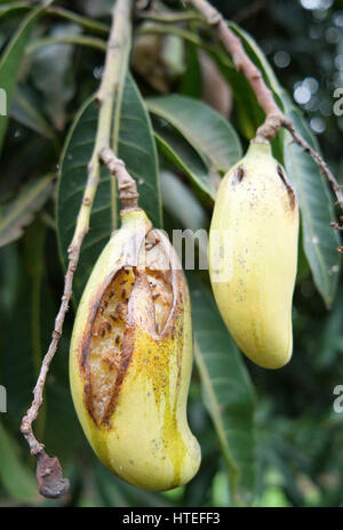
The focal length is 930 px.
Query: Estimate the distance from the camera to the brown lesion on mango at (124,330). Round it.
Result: about 15 inches
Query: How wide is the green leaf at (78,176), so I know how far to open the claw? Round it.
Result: about 2 inches
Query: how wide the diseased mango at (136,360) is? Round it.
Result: about 2 inches
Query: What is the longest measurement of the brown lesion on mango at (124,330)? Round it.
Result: about 3 inches
